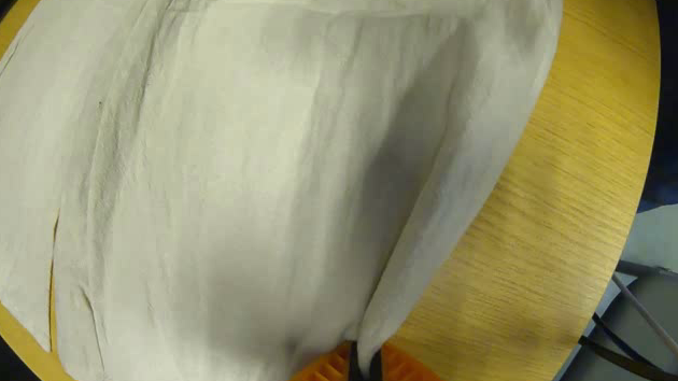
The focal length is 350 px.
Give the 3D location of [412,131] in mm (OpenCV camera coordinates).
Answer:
(28, -26, 130)

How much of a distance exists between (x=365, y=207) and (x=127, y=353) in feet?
0.542

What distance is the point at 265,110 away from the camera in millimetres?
137

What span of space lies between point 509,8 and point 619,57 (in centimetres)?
6.6

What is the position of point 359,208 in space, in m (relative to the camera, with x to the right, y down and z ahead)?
(0.008, 0.008, 0.132)

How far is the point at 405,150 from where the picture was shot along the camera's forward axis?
130 mm

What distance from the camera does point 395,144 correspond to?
0.428ft

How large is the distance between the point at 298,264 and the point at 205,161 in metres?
0.063

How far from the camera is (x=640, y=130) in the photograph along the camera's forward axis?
117 mm

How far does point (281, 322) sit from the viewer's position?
0.448 feet

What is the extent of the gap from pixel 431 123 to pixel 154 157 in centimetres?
12.3

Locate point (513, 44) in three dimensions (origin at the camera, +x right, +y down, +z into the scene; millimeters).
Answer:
(74, -74, 124)

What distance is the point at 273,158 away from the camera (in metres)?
0.136

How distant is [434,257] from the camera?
12.6 centimetres

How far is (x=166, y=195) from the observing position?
0.142m

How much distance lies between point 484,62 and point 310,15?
7.9 cm

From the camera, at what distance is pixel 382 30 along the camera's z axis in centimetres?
13.2

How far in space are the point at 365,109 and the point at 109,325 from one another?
0.613ft
